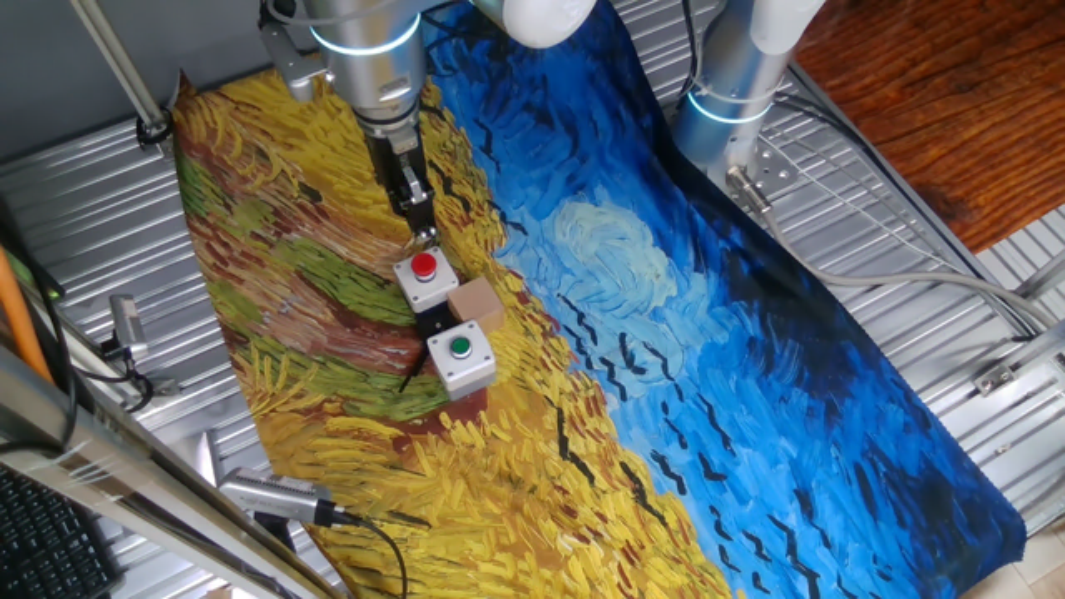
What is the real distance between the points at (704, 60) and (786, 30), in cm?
12.2
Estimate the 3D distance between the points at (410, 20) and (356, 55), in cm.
5.8
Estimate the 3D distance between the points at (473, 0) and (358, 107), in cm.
16.1
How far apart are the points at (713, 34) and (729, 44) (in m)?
0.033
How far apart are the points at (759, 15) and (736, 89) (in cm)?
13.3
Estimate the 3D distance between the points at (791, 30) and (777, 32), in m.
0.023
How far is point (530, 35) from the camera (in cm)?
63.7
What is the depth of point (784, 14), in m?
0.899
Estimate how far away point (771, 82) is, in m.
1.024
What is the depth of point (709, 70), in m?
1.026
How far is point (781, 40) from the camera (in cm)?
95.0
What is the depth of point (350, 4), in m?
0.634
